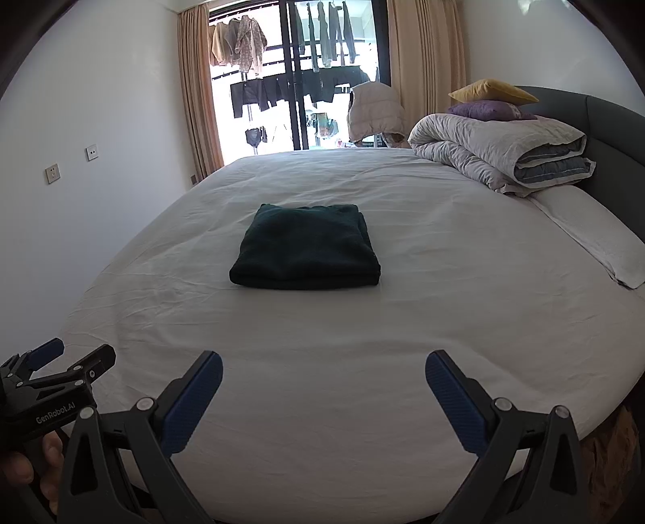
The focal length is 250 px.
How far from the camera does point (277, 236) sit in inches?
17.49

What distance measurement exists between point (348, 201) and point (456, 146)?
0.73 meters

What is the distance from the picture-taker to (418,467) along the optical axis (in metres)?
0.17

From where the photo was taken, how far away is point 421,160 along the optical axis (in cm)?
115.3

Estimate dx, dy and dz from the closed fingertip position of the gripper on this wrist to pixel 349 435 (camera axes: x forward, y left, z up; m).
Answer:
(0.078, -0.025, -0.116)

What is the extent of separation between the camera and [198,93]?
5.433ft

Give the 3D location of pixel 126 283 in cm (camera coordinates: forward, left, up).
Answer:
(42.8, 44.2, -1.1)

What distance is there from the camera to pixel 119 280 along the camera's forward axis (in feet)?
1.44

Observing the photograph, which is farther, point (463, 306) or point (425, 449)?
point (463, 306)

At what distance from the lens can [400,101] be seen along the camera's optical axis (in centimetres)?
184.5

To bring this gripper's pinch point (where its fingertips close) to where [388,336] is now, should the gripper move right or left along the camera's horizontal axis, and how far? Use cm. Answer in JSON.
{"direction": "right", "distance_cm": 8.3}

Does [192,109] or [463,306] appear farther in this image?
[192,109]

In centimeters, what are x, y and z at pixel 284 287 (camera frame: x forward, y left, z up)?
(38.7, 6.2, -1.4)

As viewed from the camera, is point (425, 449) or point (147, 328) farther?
point (147, 328)

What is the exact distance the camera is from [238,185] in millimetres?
924

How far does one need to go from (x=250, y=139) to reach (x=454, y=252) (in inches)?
133.35

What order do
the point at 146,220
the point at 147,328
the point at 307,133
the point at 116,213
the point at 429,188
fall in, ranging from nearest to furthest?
the point at 147,328, the point at 429,188, the point at 116,213, the point at 146,220, the point at 307,133

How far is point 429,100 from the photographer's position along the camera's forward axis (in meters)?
1.81

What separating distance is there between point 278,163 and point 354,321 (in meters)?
1.17

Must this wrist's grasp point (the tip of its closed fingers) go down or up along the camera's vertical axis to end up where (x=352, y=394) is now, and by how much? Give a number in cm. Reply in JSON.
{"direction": "down", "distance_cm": 8.7}

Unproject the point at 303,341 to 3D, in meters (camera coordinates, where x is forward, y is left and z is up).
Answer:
(0.307, 0.025, -0.079)

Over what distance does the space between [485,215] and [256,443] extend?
0.75m

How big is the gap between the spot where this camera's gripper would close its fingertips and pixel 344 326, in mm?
198

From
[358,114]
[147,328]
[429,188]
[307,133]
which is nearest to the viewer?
[147,328]

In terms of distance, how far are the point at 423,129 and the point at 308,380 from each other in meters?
1.38

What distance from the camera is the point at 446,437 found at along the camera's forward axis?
189 millimetres

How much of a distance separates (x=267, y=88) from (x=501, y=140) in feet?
9.75
